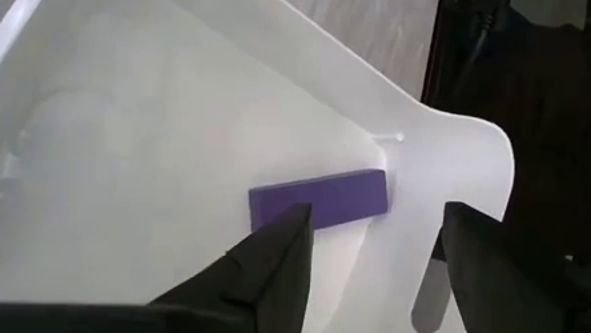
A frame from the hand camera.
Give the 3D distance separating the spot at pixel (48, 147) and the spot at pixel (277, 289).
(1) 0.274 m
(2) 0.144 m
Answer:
(2)
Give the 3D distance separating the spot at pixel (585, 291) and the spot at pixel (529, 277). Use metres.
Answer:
0.008 m
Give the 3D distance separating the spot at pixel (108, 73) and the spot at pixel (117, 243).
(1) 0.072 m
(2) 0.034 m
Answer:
(1)
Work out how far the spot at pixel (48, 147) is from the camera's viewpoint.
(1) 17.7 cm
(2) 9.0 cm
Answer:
(1)
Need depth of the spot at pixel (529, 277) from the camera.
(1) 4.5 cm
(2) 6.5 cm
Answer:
(2)
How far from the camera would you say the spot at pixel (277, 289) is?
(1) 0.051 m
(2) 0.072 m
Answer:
(2)
